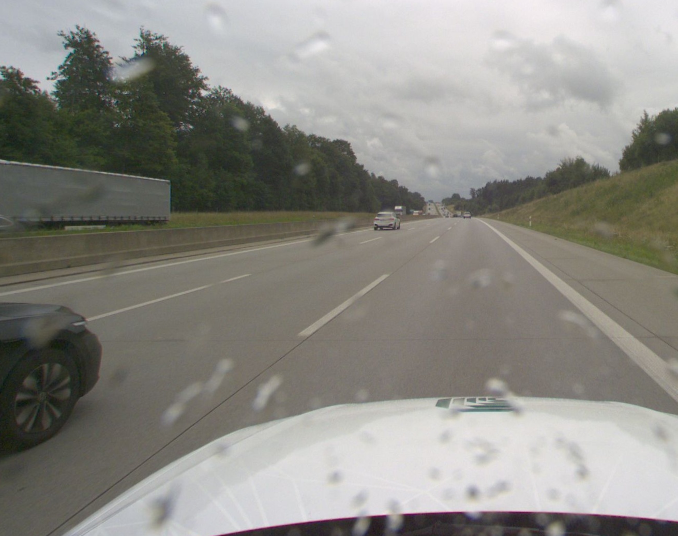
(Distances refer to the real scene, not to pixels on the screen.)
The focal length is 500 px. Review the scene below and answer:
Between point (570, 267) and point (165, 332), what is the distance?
367 inches

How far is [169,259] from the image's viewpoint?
62.8 feet

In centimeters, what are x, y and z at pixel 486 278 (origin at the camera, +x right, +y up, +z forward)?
(330, -26, 1085)

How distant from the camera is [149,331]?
7.45m

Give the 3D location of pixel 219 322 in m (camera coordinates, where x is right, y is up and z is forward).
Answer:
(-1.54, -0.71, 7.81)

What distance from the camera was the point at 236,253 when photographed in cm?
2105

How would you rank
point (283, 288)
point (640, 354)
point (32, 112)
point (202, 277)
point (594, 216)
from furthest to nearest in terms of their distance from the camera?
point (32, 112), point (594, 216), point (202, 277), point (283, 288), point (640, 354)

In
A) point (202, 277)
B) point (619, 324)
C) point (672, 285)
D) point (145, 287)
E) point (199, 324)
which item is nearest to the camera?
point (619, 324)

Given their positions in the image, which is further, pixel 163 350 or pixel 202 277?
pixel 202 277

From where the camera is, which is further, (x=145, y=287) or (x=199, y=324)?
(x=145, y=287)

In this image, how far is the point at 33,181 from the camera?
30.1m

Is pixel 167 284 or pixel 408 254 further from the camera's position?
pixel 408 254

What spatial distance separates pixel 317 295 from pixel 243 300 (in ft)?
4.10

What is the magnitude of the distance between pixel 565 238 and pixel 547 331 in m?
20.2

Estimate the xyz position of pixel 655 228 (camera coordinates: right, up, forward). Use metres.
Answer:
(16.14, 1.77, 22.72)

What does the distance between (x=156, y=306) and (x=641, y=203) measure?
111 feet

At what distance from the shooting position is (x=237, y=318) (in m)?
7.97

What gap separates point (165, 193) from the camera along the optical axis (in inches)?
1606

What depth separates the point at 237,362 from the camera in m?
5.68

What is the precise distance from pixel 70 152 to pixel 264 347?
2722 inches

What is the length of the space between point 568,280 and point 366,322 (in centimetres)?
508

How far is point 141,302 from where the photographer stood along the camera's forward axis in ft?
32.8

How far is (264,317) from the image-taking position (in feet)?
25.9
